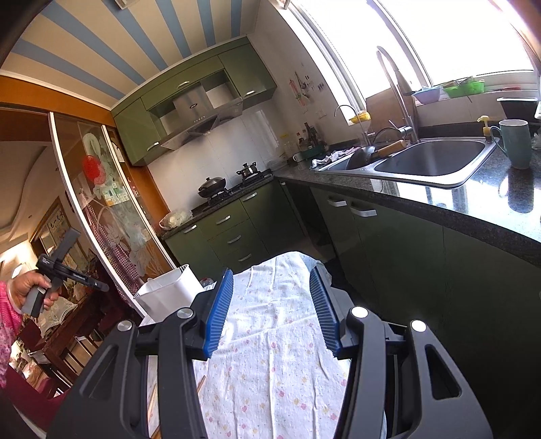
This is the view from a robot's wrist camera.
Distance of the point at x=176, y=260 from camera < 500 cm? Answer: yes
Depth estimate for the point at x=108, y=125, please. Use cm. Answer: about 151.6 cm
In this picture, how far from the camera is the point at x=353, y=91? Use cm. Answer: about 120.4 cm
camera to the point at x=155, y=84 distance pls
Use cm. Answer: about 161.9 cm
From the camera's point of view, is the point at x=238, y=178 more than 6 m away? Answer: no
